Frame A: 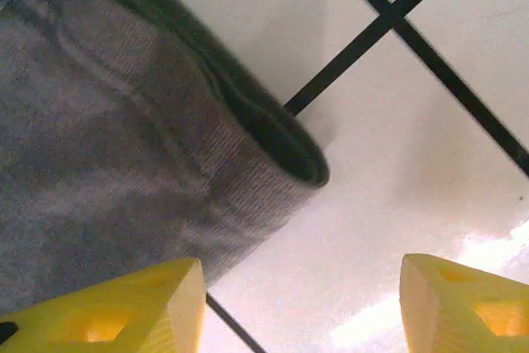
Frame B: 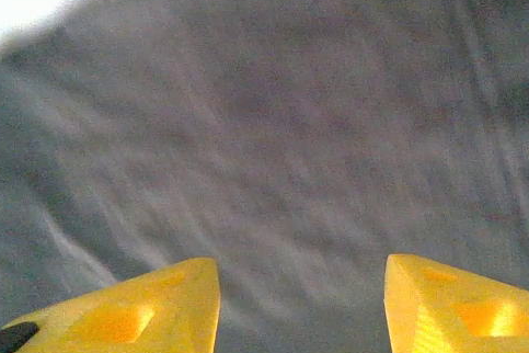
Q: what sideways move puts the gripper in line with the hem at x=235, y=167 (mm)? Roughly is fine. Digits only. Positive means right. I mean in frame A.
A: -17
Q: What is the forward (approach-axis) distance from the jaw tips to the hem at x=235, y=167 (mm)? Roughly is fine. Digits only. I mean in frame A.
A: 28
